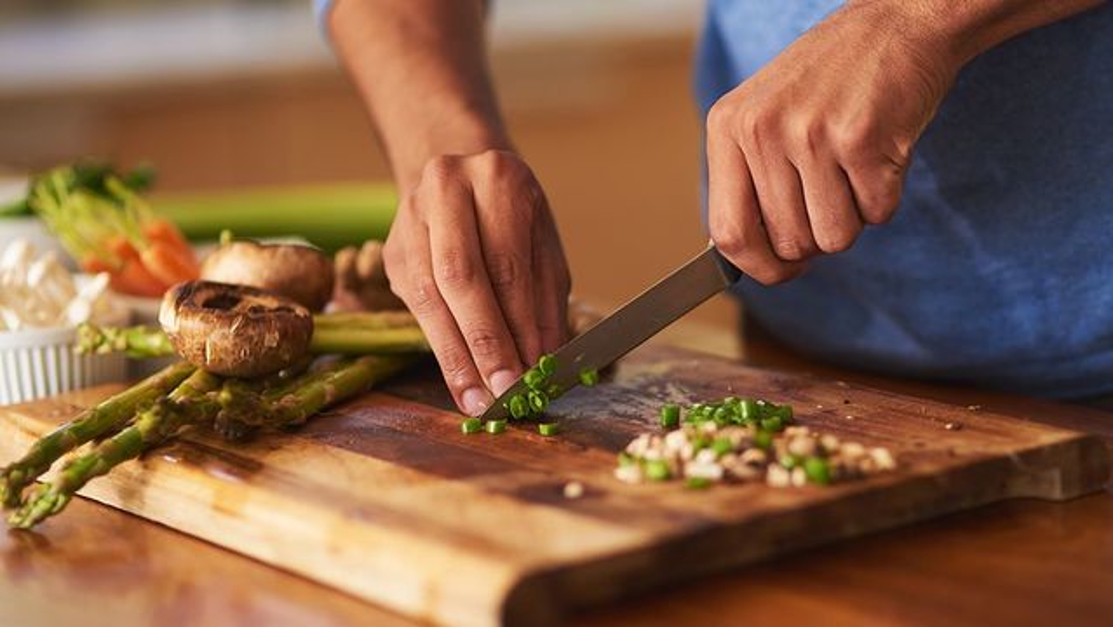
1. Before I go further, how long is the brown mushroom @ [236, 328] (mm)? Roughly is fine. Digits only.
58
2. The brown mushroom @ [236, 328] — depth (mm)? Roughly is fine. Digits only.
948
